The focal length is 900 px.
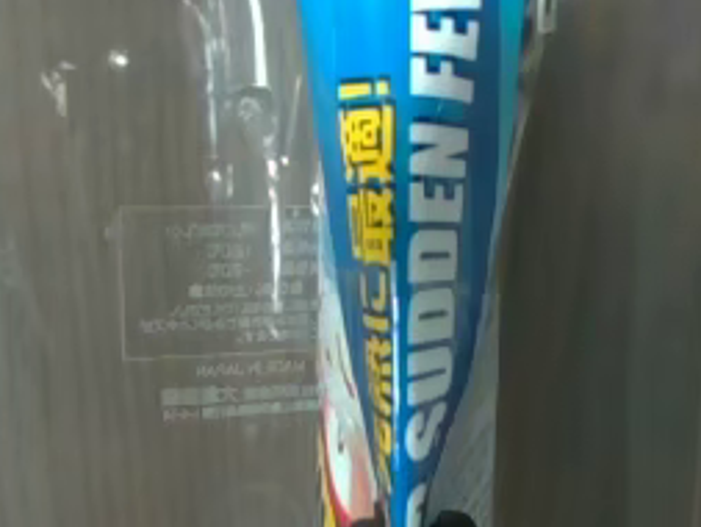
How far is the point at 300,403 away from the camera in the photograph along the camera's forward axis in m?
0.185

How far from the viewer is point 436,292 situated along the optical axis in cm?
8.4

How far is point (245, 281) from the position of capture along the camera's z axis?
0.179 metres

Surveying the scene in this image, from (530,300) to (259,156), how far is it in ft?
0.215

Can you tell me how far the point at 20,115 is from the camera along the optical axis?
0.544 feet

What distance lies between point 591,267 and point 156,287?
0.301 ft

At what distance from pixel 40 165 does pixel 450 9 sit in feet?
0.351

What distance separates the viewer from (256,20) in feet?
0.561

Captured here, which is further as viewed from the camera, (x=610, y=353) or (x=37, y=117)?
(x=610, y=353)

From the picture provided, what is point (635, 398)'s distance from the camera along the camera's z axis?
0.201 m

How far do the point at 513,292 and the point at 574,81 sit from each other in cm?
4.6

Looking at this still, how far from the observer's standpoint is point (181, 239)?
0.175m

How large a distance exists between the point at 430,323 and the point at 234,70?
0.102 meters

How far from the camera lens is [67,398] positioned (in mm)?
176

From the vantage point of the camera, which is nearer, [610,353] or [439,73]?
[439,73]

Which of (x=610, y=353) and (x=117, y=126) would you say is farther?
(x=610, y=353)

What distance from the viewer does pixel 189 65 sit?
0.170 metres

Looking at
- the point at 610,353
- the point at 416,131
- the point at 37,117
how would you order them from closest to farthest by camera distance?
1. the point at 416,131
2. the point at 37,117
3. the point at 610,353

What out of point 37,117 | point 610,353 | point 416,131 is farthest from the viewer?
point 610,353

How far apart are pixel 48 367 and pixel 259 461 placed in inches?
1.78

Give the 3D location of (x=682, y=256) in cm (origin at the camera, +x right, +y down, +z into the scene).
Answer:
(7.5, -0.2, 19.8)

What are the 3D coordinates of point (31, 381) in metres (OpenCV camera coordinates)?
(-0.060, 0.022, 0.174)

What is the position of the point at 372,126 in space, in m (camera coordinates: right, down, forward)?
(0.002, -0.013, 0.084)
